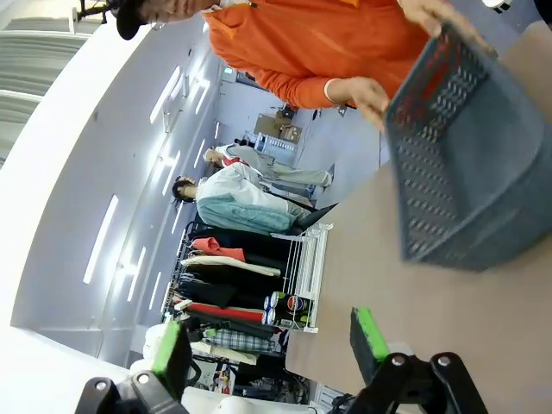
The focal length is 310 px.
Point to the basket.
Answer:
(466, 173)

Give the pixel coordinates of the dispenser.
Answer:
(304, 258)

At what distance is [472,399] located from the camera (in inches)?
2.86

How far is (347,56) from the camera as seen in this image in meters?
0.665
